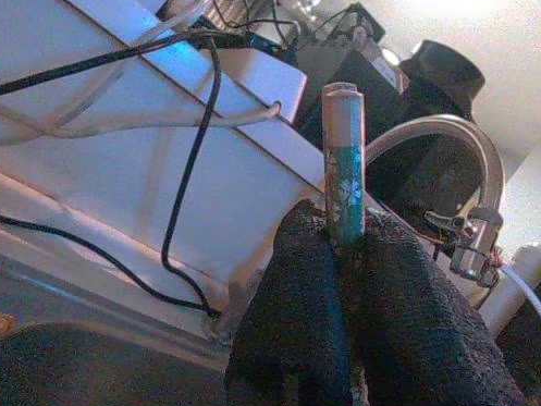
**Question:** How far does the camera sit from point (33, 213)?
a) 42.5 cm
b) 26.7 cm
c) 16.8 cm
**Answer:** a

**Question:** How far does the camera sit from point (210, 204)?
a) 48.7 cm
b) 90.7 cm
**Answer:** a

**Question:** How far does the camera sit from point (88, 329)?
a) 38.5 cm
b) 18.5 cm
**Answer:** a

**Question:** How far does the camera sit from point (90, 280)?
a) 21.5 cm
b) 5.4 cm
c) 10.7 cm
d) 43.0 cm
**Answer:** d

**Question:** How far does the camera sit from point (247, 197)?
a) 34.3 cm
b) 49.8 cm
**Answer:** b

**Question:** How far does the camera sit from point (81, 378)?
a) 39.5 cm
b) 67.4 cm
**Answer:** a

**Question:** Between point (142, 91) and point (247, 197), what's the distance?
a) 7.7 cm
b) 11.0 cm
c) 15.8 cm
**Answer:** c

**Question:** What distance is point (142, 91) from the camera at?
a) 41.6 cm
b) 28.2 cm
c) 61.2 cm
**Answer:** a

